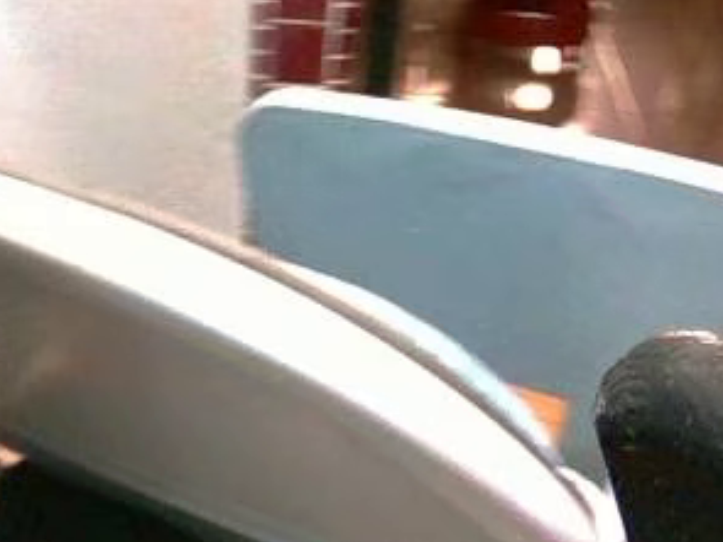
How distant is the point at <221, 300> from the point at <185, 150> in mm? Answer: 634 millimeters.
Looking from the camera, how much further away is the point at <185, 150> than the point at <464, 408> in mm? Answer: 603 millimeters.
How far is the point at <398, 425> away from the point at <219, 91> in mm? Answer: 648 millimeters.
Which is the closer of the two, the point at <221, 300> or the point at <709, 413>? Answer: The point at <709, 413>.
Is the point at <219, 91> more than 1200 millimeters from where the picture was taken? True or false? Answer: False.
